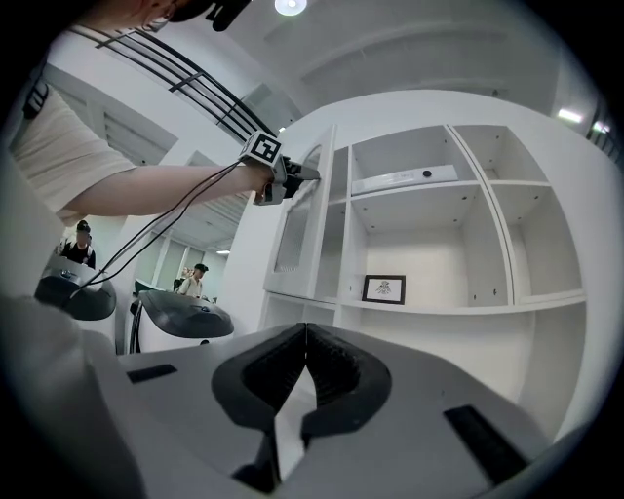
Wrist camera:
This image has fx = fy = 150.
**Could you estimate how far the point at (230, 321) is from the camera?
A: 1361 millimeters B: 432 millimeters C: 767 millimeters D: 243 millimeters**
C: 767 millimeters

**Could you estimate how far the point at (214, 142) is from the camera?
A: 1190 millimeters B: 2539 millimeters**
A: 1190 millimeters

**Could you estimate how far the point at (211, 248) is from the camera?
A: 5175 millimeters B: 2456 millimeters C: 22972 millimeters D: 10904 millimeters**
A: 5175 millimeters

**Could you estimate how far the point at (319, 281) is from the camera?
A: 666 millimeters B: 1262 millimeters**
A: 666 millimeters

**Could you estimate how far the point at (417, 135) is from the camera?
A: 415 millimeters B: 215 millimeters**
A: 415 millimeters

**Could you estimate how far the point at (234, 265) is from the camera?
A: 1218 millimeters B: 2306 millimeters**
A: 1218 millimeters

